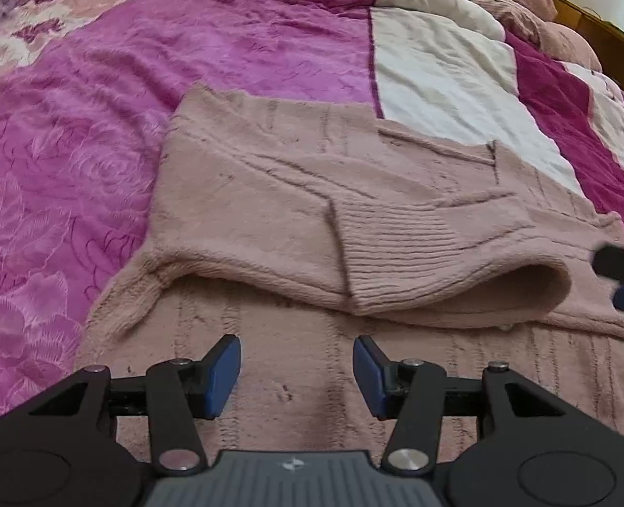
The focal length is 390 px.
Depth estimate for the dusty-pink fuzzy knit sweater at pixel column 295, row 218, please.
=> 22.3 cm
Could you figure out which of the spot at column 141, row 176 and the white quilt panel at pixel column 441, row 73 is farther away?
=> The white quilt panel at pixel column 441, row 73
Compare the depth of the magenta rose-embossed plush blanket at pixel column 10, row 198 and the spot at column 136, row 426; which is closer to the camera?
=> The spot at column 136, row 426
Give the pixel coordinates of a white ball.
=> Not found
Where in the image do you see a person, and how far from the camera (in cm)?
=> Not visible
